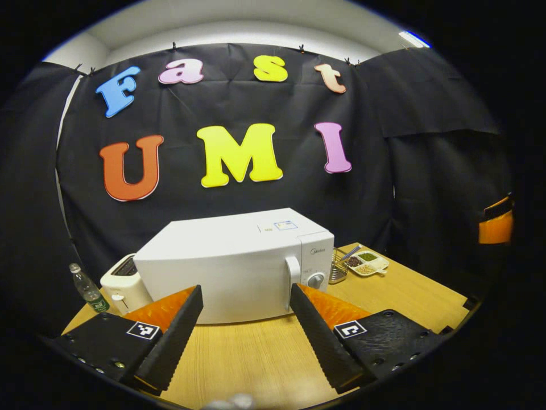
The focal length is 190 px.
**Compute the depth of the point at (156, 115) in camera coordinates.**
56.6 centimeters

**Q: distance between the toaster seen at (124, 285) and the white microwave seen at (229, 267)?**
26.0 centimeters

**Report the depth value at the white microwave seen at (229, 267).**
29.1 centimeters

